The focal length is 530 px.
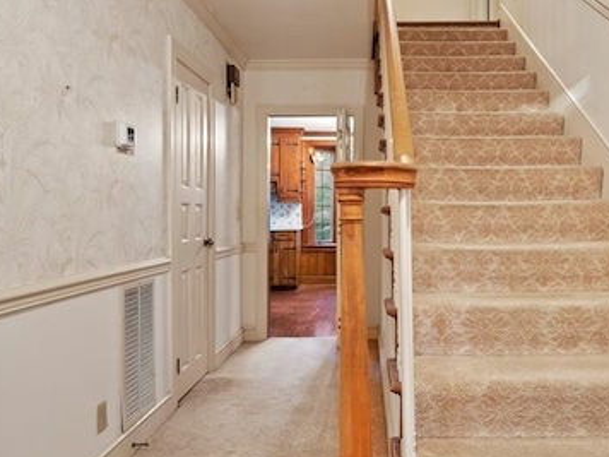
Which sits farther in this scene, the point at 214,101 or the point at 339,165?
the point at 214,101

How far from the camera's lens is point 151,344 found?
272 centimetres

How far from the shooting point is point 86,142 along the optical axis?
6.93ft

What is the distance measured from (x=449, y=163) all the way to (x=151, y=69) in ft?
5.15

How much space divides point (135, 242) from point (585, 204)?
2061 millimetres

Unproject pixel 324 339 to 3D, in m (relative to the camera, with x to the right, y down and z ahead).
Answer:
(0.19, 0.98, 4.69)

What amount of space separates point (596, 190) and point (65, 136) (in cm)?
232

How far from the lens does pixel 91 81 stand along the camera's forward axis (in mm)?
2145

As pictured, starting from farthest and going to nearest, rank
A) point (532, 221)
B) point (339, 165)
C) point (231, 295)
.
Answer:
point (231, 295)
point (532, 221)
point (339, 165)

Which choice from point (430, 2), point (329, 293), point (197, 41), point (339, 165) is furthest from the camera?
point (329, 293)

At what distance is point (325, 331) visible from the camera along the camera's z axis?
16.6ft

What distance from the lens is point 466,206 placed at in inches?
94.1

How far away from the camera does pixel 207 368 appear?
370cm

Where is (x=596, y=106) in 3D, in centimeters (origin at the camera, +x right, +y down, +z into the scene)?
(149, -62, 256)

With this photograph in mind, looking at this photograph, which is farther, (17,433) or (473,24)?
(473,24)

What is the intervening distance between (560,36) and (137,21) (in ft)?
7.68

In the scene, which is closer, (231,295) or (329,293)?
(231,295)

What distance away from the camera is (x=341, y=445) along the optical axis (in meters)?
1.27

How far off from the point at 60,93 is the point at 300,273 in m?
6.80

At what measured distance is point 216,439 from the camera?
8.52 ft

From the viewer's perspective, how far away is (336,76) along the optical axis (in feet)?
14.8

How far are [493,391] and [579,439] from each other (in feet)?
1.03

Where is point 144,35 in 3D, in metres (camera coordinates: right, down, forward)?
(-0.74, -0.91, 2.65)
